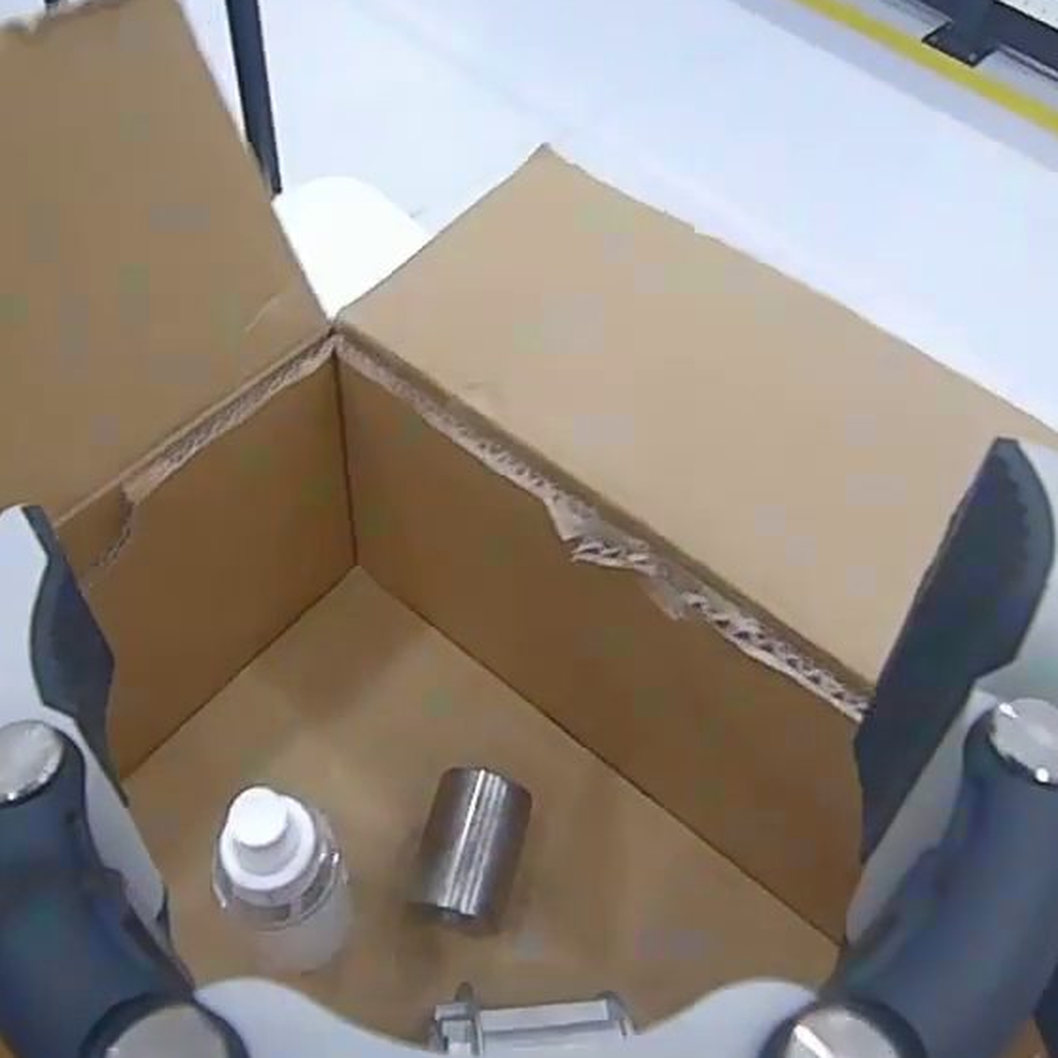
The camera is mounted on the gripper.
I'm about to grab the short metal cylinder. How wide is it? Don't use digits. four centimetres
What depth does the camera see the short metal cylinder at? Don't use digits. thirty-three centimetres
